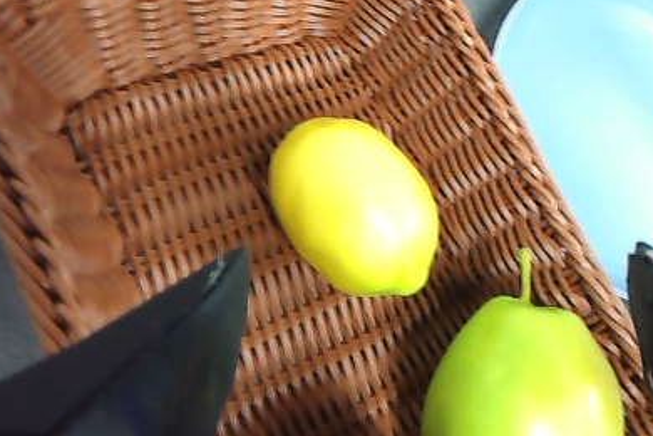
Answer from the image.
- the lemon located at 352,200 fingertip range: 15.3 cm
- camera-to-brown woven wicker basket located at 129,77 distance: 31.7 cm
- the brown woven wicker basket sideways correction: left 13.0 cm
